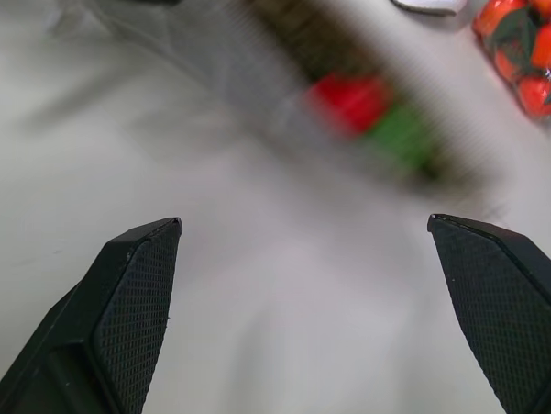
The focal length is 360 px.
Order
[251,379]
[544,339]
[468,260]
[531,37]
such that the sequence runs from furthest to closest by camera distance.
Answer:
1. [531,37]
2. [251,379]
3. [468,260]
4. [544,339]

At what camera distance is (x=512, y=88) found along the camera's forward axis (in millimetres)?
390

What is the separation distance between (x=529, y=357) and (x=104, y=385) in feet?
0.24

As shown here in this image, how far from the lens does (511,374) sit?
0.07 meters

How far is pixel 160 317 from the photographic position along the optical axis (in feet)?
0.27

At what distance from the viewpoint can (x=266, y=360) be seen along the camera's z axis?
0.16 metres

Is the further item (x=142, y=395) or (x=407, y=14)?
(x=407, y=14)

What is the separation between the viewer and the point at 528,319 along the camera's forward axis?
0.210 ft

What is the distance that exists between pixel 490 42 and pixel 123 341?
438mm

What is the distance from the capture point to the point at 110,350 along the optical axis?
60 mm

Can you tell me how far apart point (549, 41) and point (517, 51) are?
2.4 cm

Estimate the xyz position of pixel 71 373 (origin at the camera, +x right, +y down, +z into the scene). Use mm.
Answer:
(-32, 26, 56)

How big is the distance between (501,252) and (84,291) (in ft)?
0.26

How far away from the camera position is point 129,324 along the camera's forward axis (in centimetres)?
6.7

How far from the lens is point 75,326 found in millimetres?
57

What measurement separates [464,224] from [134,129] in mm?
174

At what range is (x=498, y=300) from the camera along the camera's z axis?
2.84 inches

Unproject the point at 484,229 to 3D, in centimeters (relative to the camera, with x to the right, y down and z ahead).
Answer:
(4.7, 0.5, 8.1)

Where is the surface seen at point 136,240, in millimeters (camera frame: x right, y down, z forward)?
(-29, 7, 75)

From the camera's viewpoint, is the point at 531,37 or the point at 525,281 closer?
the point at 525,281

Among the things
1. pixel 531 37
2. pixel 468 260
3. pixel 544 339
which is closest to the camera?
pixel 544 339

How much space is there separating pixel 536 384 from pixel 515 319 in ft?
0.04

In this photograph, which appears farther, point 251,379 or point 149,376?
point 251,379
